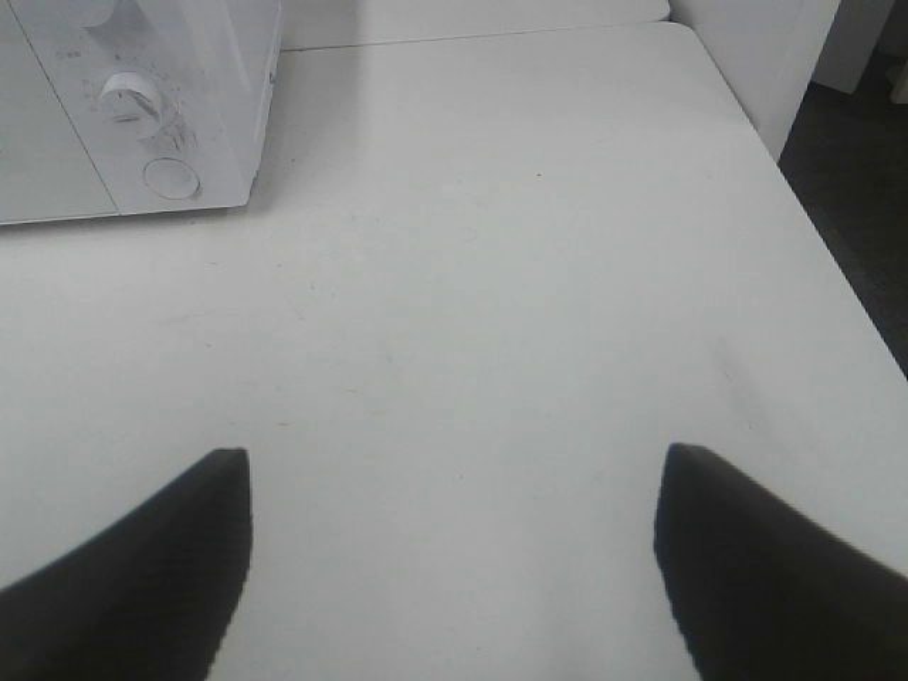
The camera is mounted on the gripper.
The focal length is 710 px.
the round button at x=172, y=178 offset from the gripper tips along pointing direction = 39.7 centimeters
